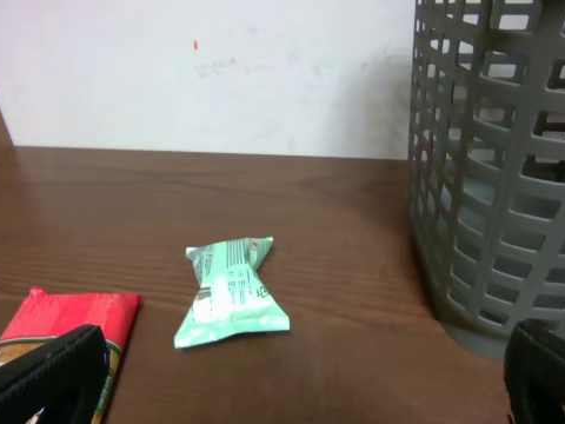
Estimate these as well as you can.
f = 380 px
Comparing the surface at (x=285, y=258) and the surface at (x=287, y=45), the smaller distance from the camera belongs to the surface at (x=285, y=258).
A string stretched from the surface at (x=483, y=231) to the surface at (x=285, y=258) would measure 20.3 centimetres.
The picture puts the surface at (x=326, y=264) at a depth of 39.7 centimetres.
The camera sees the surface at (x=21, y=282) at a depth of 37.8 centimetres.
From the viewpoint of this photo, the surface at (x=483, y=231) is 25.8 centimetres away.
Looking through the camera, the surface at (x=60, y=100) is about 64.6 centimetres away.
